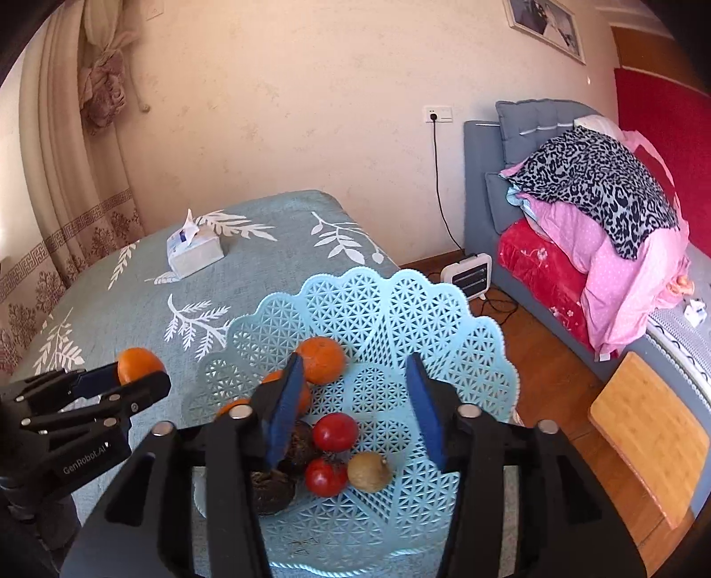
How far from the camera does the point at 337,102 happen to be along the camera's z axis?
102.0cm

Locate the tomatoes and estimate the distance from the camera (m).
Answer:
(336, 431), 0.151 m

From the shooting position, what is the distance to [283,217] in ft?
1.750

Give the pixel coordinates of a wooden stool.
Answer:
[649,427]

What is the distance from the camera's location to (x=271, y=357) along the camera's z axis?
0.738 feet

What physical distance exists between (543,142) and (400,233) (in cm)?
102.0

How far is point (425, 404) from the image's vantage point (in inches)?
3.29

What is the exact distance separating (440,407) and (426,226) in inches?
60.32

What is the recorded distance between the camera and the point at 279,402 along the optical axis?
8.2cm

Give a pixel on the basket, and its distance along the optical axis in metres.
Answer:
(400, 303), 0.217 metres

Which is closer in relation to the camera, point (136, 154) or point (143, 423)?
point (143, 423)

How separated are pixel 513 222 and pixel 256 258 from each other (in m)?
1.299

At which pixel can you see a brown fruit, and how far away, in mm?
(369, 471), 129 mm

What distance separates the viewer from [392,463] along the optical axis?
0.150 m

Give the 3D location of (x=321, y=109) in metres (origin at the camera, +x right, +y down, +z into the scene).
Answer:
(-0.134, -0.814, 1.025)

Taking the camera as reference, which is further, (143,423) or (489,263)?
(489,263)

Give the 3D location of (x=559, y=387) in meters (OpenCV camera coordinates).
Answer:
(0.861, 0.397, 0.843)

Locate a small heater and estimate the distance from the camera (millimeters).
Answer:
(469, 274), 1245 millimeters

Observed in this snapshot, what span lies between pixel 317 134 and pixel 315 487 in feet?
4.152

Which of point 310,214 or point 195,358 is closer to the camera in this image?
point 195,358

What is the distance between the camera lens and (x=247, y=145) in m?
1.016

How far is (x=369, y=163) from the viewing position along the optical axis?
1.223 m
